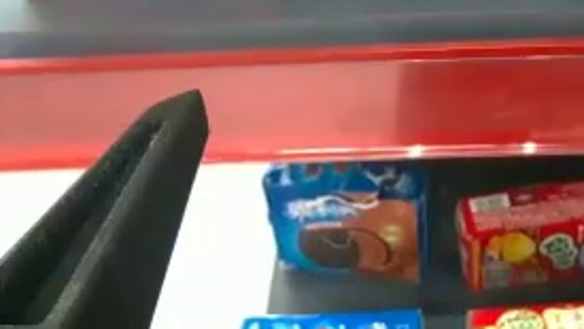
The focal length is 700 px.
(1) Tell me which of the point at x=474, y=66 and the point at x=43, y=54 sits nearer to the lens.
[A] the point at x=43, y=54
[B] the point at x=474, y=66
Solution: [B]
(2) In this picture, how far from the camera is the point at x=510, y=32?
[A] 216 millimeters
[B] 415 millimeters
Solution: [A]
(3) From the point at x=474, y=66, how far is the point at x=510, y=32? [millimeters]
Solution: 16 millimeters.
